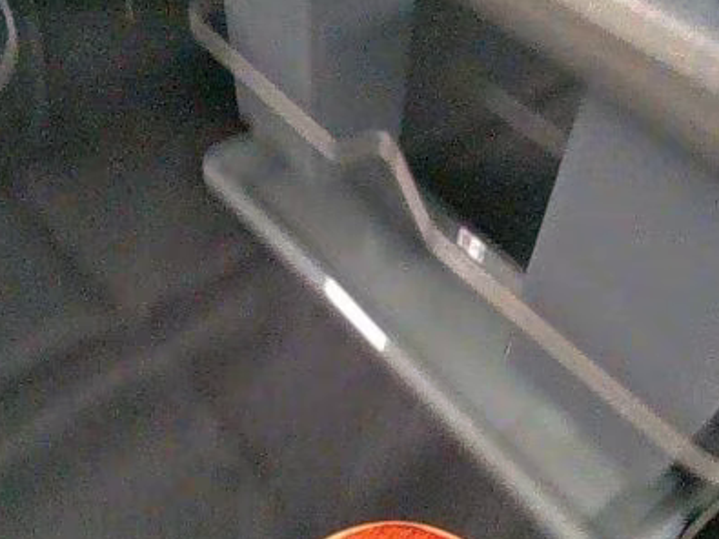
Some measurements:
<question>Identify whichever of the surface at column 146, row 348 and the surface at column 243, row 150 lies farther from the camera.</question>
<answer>Depth comparison of the surface at column 146, row 348 and the surface at column 243, row 150: the farther is the surface at column 243, row 150.</answer>
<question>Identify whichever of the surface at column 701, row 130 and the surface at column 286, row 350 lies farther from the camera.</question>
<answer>Depth comparison of the surface at column 701, row 130 and the surface at column 286, row 350: the farther is the surface at column 286, row 350.</answer>
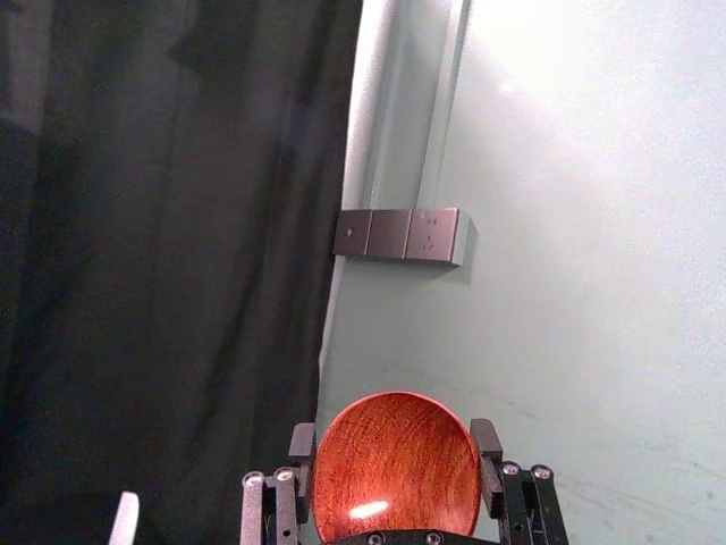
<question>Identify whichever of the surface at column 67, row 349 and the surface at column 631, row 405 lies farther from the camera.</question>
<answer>Depth comparison of the surface at column 67, row 349 and the surface at column 631, row 405: the farther is the surface at column 67, row 349.</answer>
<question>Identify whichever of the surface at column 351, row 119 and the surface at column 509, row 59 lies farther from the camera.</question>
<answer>Depth comparison of the surface at column 351, row 119 and the surface at column 509, row 59: the farther is the surface at column 351, row 119.</answer>
